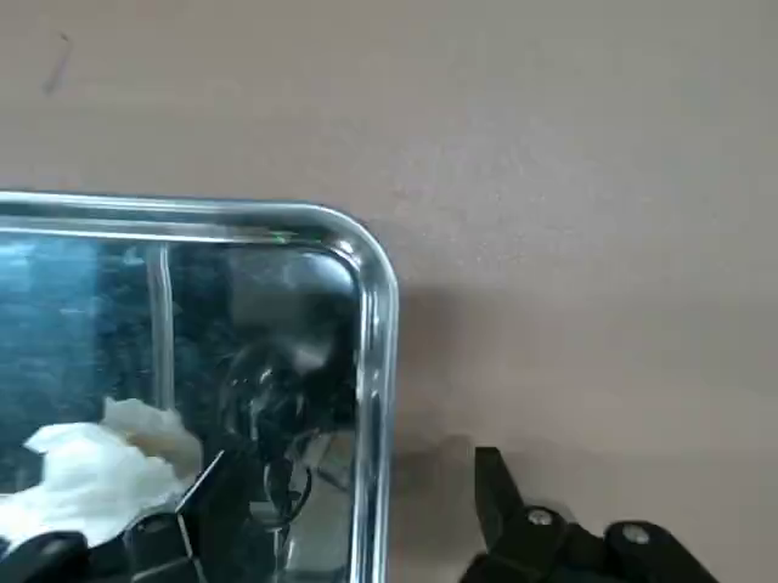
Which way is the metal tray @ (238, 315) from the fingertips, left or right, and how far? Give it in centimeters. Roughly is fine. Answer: left 4 cm
